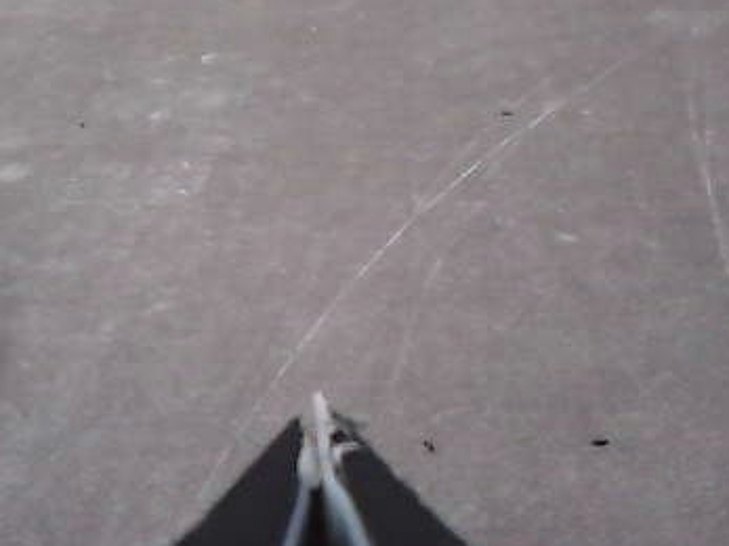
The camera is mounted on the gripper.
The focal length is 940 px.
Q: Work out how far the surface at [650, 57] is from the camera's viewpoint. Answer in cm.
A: 54.8 centimeters
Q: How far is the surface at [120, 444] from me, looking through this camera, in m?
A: 0.296 meters
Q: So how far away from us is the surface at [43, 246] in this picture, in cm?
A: 39.2 centimeters
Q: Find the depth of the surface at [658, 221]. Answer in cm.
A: 40.1 centimeters
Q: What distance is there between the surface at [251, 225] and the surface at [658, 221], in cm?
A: 17.1 centimeters
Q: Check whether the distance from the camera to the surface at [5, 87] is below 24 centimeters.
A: no
